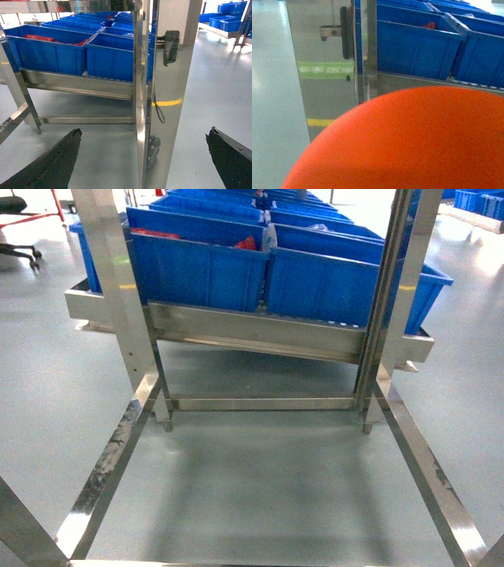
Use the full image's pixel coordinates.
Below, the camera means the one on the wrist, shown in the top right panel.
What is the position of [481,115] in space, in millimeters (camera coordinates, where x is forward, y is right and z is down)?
(80, 33, 7)

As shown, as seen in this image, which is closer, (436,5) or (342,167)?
(342,167)

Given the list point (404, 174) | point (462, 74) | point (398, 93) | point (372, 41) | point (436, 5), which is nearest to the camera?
point (404, 174)

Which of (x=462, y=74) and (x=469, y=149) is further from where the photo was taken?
(x=462, y=74)

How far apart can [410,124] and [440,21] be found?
107.7 cm

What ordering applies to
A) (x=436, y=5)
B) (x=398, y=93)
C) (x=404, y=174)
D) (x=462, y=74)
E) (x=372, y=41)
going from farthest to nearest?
(x=436, y=5) → (x=462, y=74) → (x=372, y=41) → (x=398, y=93) → (x=404, y=174)

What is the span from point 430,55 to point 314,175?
0.80 meters

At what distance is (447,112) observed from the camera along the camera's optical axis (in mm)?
80

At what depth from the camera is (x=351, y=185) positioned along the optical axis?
67 millimetres

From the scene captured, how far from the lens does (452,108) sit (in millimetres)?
82

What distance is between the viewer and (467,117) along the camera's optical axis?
0.08 m

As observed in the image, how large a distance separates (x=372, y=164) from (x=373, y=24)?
2.095 feet

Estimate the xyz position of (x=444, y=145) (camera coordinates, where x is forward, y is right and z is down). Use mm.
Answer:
(70, 19, 14)

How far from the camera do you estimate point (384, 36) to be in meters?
0.81

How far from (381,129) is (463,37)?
2.604 ft

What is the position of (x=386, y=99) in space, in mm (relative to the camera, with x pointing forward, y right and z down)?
(89, 3, 2)

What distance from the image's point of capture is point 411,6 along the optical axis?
1.49 m

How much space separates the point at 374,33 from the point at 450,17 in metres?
0.46

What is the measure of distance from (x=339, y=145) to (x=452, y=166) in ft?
0.11

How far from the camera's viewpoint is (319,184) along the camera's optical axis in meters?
0.07

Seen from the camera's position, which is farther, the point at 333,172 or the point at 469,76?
the point at 469,76

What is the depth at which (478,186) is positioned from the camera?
6.2 cm

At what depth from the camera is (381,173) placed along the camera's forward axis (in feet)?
0.22
